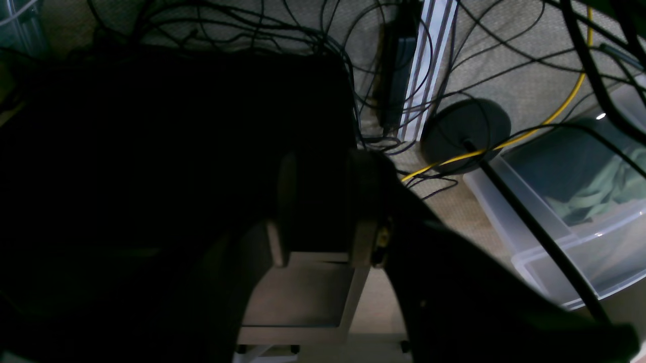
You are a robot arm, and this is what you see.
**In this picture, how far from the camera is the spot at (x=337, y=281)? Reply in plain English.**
The estimated depth of the spot at (x=337, y=281) from the camera is 26.4 centimetres.

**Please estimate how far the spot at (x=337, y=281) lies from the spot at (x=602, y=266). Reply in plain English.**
The spot at (x=337, y=281) and the spot at (x=602, y=266) sit about 68.9 centimetres from each other.

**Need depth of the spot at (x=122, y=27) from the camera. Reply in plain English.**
The camera sees the spot at (x=122, y=27) at a depth of 54.0 centimetres.

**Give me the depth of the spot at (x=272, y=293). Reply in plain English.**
From the lens, the spot at (x=272, y=293) is about 28.3 centimetres away.

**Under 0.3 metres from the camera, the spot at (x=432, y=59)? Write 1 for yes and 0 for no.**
0

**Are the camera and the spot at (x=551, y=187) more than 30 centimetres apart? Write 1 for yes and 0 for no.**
1

